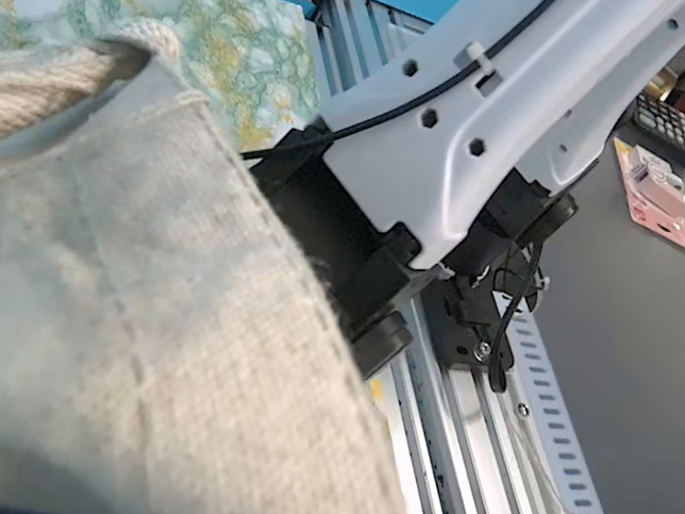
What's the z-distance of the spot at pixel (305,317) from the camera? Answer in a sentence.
The spot at pixel (305,317) is at a depth of 7.7 centimeters.
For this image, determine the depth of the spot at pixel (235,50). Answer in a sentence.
From the viewpoint of this photo, the spot at pixel (235,50) is 61.3 centimeters away.
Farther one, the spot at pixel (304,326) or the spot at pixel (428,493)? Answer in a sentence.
Of the spot at pixel (304,326) and the spot at pixel (428,493), the one sitting further away is the spot at pixel (428,493).
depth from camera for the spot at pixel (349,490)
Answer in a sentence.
Relative to the camera, the spot at pixel (349,490) sits at a depth of 7.4 centimeters.
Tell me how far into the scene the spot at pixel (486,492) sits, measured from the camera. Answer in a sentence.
From the viewpoint of this photo, the spot at pixel (486,492) is 48.0 centimeters away.
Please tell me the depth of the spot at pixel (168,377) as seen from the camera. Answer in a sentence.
The estimated depth of the spot at pixel (168,377) from the camera is 7.3 centimeters.
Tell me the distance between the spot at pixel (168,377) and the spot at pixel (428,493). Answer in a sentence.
A string stretched from the spot at pixel (168,377) to the spot at pixel (428,493) would measure 42.7 centimeters.
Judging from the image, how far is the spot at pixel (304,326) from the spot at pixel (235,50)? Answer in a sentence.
In the real scene, the spot at pixel (304,326) and the spot at pixel (235,50) are separated by 57.1 centimeters, point to point.
